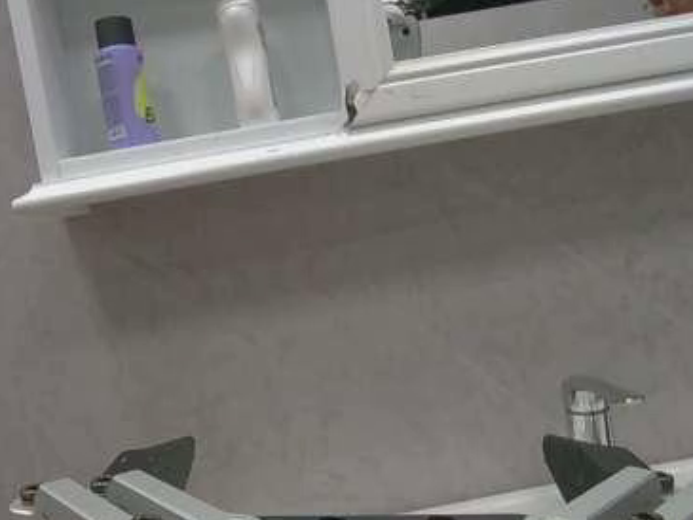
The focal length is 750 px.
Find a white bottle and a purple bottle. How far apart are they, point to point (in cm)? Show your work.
White bottle: at (245, 50), depth ≈ 66.9 cm
Purple bottle: at (122, 80), depth ≈ 66.2 cm
Gap in the image plane ≈ 11.3 cm
Depth gap = 66.9 - 66.2 = 0.7 cm
Distance = √(gap in the image plane² + depth gap²) = √(11.3² + 0.7²) = 11.3 cm
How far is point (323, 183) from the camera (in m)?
0.758
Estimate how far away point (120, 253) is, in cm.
75.6
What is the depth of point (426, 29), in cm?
67.9
